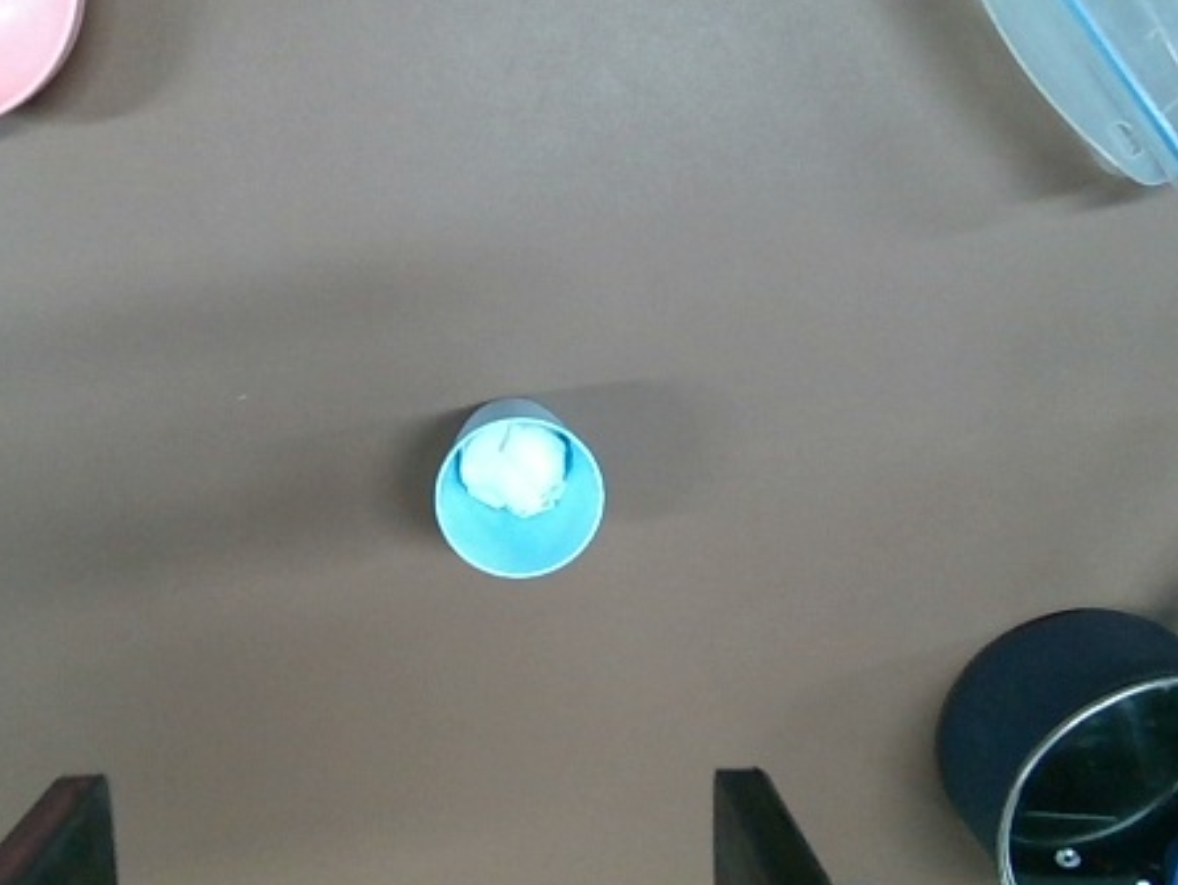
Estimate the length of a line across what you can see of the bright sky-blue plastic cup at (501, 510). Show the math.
Physical span ≈ 8.2 cm
Edge pixels: (460, 555), (573, 433)
Span in pixels = √((573 − 460)² + (555 − 433)²) = 166 px
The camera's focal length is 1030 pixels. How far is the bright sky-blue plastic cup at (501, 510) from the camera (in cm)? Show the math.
Depth = focal length × physical span / span in pixels = 1030 × 8.2 / 166 = 50.9 cm
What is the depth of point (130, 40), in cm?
49.3
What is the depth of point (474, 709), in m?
0.585
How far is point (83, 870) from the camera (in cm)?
13.9
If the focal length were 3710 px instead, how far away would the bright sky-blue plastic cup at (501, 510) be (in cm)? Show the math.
Depth = focal length × physical span / span in pixels = 3710 × 8.2 / 166 = 183.3 cm
